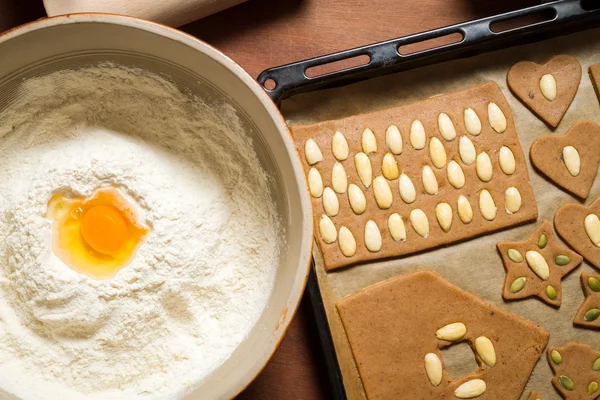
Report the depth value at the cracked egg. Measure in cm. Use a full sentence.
The distance between the lens and the cracked egg is 60.8cm.
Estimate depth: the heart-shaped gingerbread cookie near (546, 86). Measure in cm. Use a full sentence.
The camera sees the heart-shaped gingerbread cookie near (546, 86) at a depth of 66.8cm.
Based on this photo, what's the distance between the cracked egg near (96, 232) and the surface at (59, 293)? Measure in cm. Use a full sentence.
A straight line from the cracked egg near (96, 232) to the surface at (59, 293) would be 5.1cm long.
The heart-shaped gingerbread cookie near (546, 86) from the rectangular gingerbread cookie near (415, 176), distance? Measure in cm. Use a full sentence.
The actual distance between the heart-shaped gingerbread cookie near (546, 86) and the rectangular gingerbread cookie near (415, 176) is close to 12.7cm.
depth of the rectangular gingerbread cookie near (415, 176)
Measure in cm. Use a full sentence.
From the lens, the rectangular gingerbread cookie near (415, 176) is about 65.9cm away.
